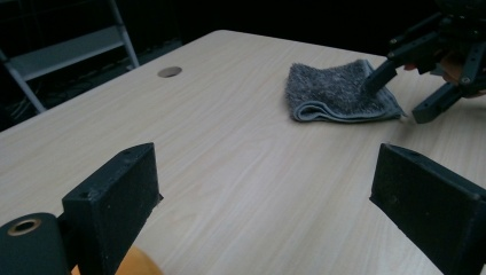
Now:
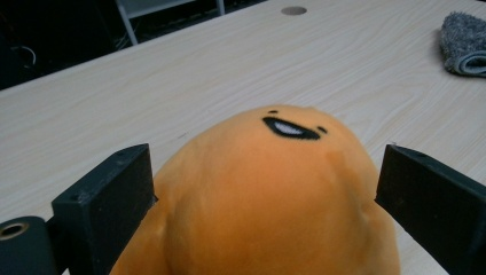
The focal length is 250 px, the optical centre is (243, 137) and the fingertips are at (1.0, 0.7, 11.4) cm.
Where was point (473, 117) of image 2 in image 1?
[308, 163]
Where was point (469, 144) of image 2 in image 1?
[302, 194]
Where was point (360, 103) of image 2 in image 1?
[216, 168]
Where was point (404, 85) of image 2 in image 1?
[256, 140]
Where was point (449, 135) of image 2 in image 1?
[288, 187]
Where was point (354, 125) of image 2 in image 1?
[208, 195]
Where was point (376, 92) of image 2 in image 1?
[232, 152]
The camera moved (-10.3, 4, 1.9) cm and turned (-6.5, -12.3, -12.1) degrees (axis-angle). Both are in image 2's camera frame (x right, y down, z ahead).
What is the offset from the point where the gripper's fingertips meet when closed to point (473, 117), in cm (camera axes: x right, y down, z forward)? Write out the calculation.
In image 1: (308, 163)
Lens distortion: small
With the camera's turn undone = (308, 163) rotated by (6.5, 12.3, 12.1) degrees = (364, 156)
Parallax in x = 364 − 473 = -109 px
Pixels from centre = 364 − 243 = 121 px
Depth = (focal length × move right − pixels from centre × move ahead) ÷ parallax = (250 × (-10.3) − 121 × 1.9) ÷ (-109) = (-2575 − 229.9) ÷ (-109) = -2804.9 ÷ (-109) = 25.7 cm
Right of the camera ≈ 24.0 cm
Down from the camera ≈ -2.1 cm
From the fingertips = (right, down, depth) − fingertips = (24.0, -2.1, 25.7) − (1.0, 0.7, 11.4) = (23.0, -2.8, 14.3) cm
If I closed now, would that point be between the fingertips? no
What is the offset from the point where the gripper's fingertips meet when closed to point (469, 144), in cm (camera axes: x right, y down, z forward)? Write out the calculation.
In image 1: (302, 194)
Lens distortion: small
With the camera's turn undone = (302, 194) rotated by (6.5, 12.3, 12.1) degrees = (349, 185)
Parallax in x = 349 − 469 = -120 px
Pixels from centre = 349 − 243 = 106 px
Depth = (focal length × move right − pixels from centre × move ahead) ÷ parallax = (250 × (-10.3) − 106 × 1.9) ÷ (-120) = (-2575 − 201.4) ÷ (-120) = -2776.4 ÷ (-120) = 23.1 cm
Right of the camera ≈ 21.2 cm
Down from the camera ≈ 0.7 cm
From the fingertips = (right, down, depth) − fingertips = (21.2, 0.7, 23.1) − (1.0, 0.7, 11.4) = (20.2, 0.0, 11.7) cm
If I closed now, would that point be between the fingertips? no
